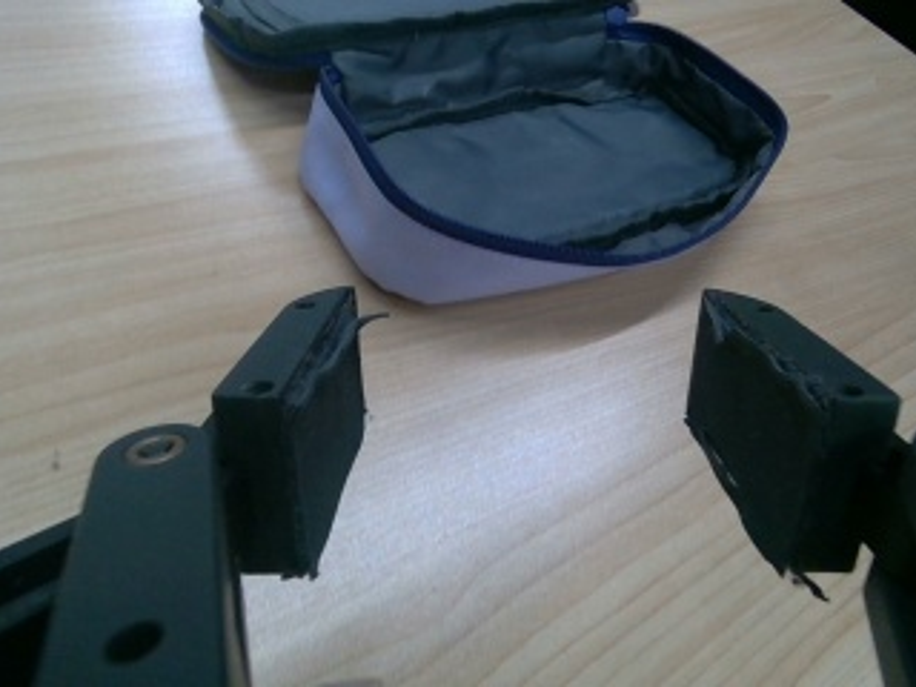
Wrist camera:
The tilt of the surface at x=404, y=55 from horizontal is 58°.
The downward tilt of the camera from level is 53°.
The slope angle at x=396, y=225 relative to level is 78°.
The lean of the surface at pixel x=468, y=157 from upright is 86°.
